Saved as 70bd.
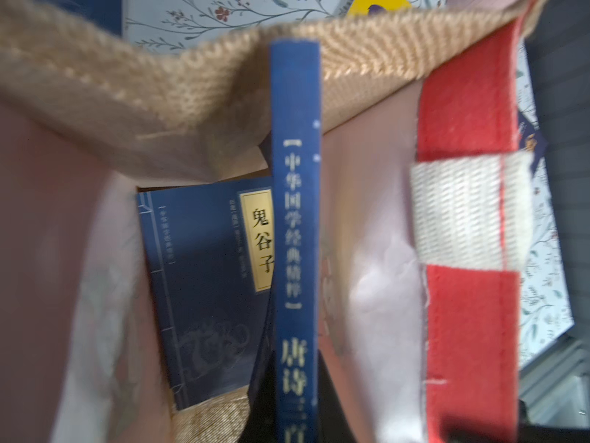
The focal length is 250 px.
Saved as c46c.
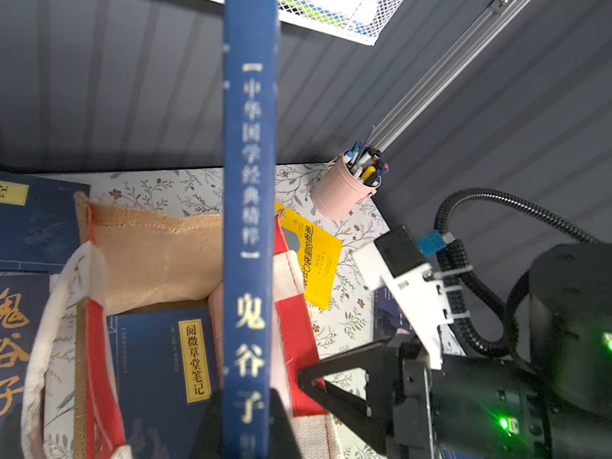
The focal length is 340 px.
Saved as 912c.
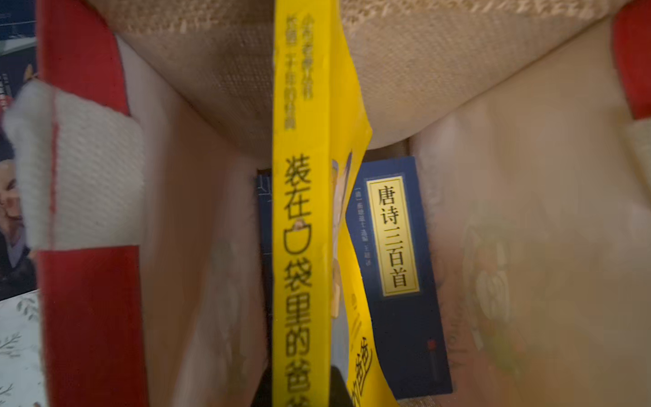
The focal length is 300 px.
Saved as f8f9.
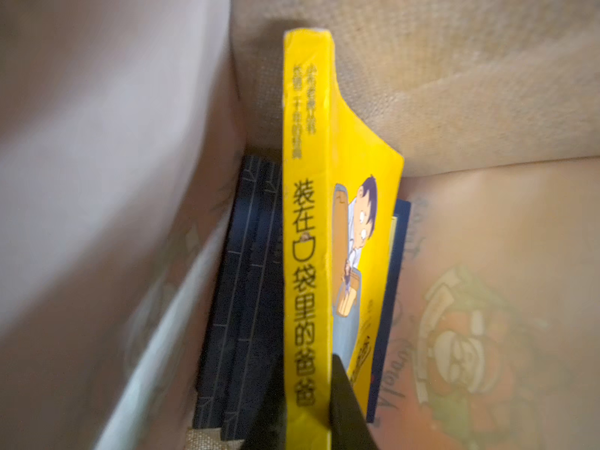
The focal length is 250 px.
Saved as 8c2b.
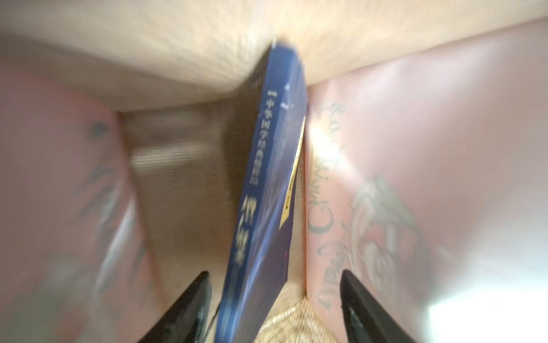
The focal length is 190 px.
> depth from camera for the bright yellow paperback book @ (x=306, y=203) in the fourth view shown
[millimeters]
Its depth is about 65 millimeters.
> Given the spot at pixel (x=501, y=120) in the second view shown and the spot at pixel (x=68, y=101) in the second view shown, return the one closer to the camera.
The spot at pixel (x=68, y=101) in the second view shown is nearer the lens.
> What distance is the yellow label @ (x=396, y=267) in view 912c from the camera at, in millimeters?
223 millimeters or so.
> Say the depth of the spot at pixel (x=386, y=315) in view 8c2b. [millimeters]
The spot at pixel (x=386, y=315) in view 8c2b sits about 66 millimeters away.
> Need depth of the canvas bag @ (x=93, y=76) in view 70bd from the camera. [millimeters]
Roughly 56 millimeters.
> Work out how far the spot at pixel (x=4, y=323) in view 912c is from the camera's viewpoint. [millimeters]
263 millimeters.
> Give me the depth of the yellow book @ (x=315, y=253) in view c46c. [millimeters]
Looks like 661 millimeters.
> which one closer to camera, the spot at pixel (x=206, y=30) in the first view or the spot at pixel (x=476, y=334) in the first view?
Should be the spot at pixel (x=476, y=334) in the first view.
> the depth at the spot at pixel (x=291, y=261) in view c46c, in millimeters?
About 313 millimeters from the camera.
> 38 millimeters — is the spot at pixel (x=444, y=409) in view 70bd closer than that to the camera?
no
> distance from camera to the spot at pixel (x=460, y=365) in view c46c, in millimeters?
Roughly 242 millimeters.
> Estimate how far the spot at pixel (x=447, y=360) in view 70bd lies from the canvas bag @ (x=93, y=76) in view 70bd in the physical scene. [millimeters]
About 128 millimeters apart.
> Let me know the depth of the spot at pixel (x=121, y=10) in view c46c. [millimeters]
Depth: 339 millimeters.
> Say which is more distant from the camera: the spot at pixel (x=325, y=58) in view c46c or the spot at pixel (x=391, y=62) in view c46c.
The spot at pixel (x=391, y=62) in view c46c sits farther back.
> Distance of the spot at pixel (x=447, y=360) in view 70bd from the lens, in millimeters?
87 millimeters.
